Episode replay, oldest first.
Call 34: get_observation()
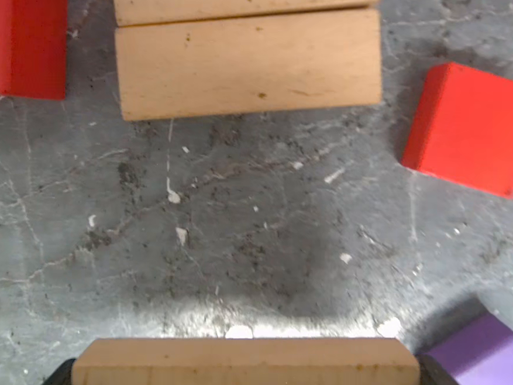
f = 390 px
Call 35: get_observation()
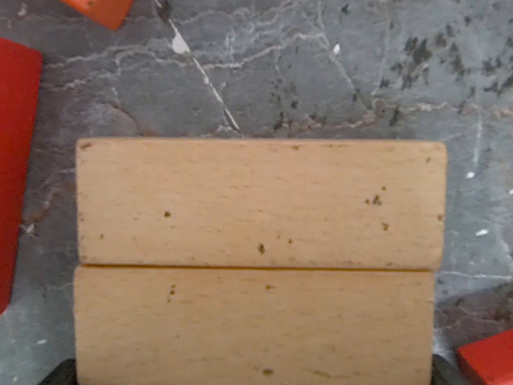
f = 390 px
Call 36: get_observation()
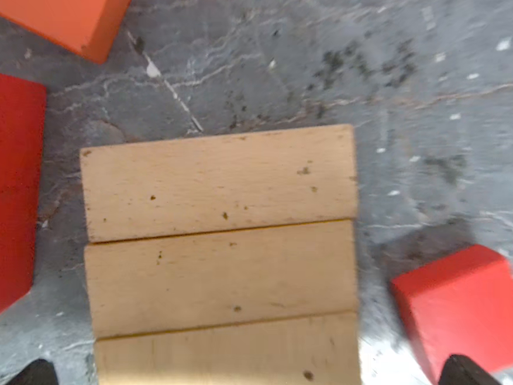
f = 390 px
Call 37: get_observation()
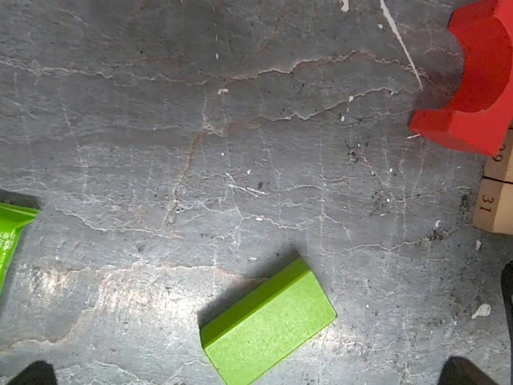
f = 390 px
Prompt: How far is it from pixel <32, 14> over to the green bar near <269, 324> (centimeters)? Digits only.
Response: 16.1

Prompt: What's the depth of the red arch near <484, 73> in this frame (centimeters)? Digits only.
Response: 18.6

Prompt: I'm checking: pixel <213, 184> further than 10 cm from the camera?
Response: Yep.

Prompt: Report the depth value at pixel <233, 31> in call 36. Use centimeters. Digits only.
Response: 11.6

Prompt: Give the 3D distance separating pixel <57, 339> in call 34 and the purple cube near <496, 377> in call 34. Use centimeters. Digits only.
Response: 14.2

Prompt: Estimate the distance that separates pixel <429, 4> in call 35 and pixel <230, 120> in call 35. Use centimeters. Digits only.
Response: 5.2

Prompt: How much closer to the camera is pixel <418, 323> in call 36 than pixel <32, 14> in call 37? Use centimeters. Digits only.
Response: 3.5

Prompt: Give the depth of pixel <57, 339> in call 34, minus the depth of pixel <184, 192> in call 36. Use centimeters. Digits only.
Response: 2.9

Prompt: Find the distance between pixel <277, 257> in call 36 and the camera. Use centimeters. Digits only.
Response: 11.3

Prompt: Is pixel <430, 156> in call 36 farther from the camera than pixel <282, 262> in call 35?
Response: Yep.

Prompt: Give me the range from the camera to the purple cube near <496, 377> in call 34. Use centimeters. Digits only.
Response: 12.4

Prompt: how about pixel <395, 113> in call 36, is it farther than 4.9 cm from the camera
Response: Yep.

